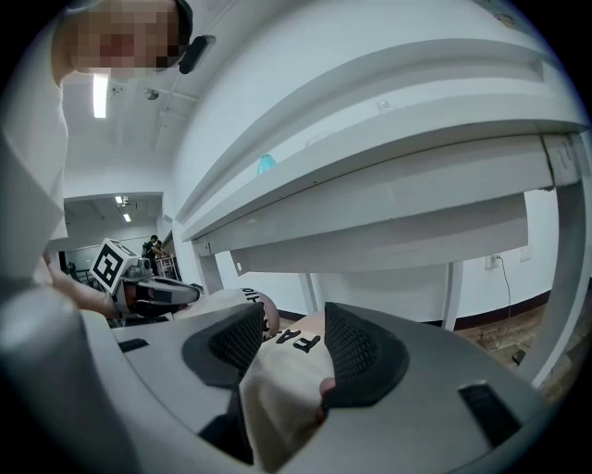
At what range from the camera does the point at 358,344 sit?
0.197 feet

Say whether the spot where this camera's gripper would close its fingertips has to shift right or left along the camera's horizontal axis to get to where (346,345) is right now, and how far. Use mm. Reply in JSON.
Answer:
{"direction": "right", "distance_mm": 38}

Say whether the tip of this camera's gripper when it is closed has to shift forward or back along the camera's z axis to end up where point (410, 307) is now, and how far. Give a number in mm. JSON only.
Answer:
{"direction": "forward", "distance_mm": 420}

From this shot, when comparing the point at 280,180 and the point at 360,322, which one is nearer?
the point at 360,322

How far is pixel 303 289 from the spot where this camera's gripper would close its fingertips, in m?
0.683

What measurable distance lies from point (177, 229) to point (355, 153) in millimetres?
3545

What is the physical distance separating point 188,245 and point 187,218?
0.666 metres

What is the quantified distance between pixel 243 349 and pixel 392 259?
0.141m

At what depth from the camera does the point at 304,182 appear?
0.375 feet

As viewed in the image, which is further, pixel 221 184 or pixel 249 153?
pixel 221 184

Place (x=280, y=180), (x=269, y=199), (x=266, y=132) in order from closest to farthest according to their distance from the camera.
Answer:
(x=280, y=180) < (x=269, y=199) < (x=266, y=132)

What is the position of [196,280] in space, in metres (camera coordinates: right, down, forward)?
(-2.054, 0.952, 2.512)

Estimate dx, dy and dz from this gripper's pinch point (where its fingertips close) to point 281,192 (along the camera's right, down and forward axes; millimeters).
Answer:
(-5, -94, 22)

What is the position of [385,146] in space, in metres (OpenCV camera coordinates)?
(0.058, -0.057, 0.071)

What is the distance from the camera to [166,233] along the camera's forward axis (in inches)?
134.12

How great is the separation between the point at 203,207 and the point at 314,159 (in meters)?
2.062

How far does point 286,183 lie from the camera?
0.382 feet

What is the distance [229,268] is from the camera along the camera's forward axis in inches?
58.39

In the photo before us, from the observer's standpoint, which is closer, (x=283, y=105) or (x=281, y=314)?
(x=283, y=105)

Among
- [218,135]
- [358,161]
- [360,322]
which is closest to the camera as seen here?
[360,322]

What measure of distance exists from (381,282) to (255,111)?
1.260m

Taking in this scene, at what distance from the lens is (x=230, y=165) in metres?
1.208

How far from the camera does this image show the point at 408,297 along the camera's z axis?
20.83 inches

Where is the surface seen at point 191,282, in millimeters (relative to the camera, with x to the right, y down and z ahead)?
(-2215, 1021, 2544)

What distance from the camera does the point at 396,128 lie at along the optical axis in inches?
2.46

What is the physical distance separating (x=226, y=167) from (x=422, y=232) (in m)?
1.568

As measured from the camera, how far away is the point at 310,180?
110mm
